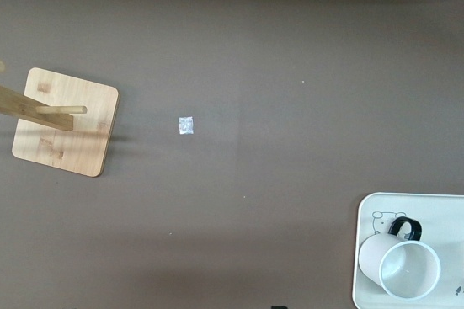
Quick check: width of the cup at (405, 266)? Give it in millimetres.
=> 96 mm.
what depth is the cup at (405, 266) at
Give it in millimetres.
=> 565 mm.
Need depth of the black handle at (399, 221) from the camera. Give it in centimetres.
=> 55.0 cm.
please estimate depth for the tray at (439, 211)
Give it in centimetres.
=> 57.4 cm.
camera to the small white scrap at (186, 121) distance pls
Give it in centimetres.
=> 57.0 cm.
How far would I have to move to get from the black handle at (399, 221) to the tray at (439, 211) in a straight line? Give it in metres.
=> 0.090 m.
